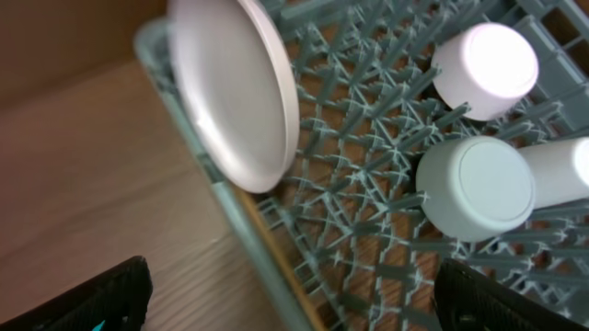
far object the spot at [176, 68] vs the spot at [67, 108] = spot at [67, 108]
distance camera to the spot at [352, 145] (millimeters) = 379
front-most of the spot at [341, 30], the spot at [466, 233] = spot at [466, 233]
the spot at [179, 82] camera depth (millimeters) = 282
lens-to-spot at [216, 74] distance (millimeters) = 278
